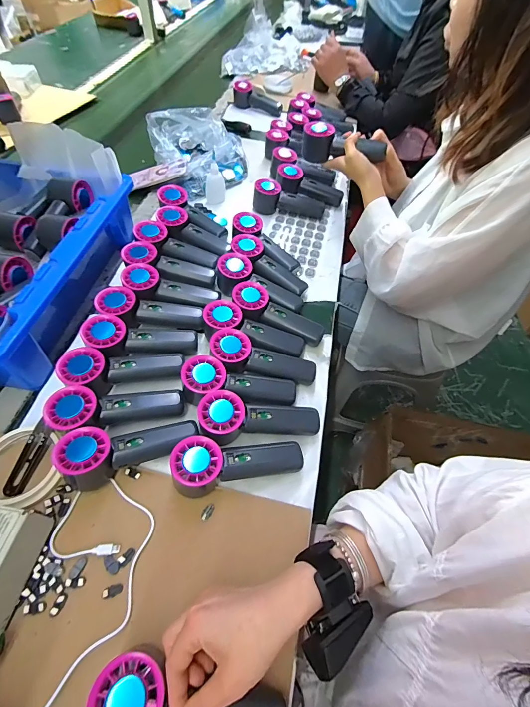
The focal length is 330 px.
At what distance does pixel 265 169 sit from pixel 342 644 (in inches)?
36.72

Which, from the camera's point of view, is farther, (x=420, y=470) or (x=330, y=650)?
(x=420, y=470)

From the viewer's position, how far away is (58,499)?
0.380 meters

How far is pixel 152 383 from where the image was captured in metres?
0.453

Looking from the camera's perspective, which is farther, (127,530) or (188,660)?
(127,530)

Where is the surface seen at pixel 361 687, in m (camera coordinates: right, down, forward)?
(0.083, 0.286, 0.282)

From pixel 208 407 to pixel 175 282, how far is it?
242 mm

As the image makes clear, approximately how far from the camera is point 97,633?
1.034ft

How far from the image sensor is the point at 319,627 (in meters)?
0.297

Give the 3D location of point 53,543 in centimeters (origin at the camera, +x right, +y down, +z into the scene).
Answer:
(-22.9, 20.5, 35.5)

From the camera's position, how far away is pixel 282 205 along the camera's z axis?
712mm

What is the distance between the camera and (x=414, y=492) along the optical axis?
0.340 m

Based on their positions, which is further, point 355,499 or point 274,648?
point 355,499

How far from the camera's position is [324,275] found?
63.3cm

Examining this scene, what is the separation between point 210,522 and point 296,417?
16.1 centimetres

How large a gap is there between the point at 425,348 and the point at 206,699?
661mm

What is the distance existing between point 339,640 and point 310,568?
0.212 feet

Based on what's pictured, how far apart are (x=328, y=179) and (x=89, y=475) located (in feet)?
2.505

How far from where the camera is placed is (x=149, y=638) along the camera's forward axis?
319 millimetres

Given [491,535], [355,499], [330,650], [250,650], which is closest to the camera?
[491,535]

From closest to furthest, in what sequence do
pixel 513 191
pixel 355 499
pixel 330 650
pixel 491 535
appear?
pixel 491 535
pixel 330 650
pixel 355 499
pixel 513 191

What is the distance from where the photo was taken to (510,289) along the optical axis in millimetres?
536

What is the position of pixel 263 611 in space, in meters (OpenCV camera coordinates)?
(-0.001, 0.209, 0.267)
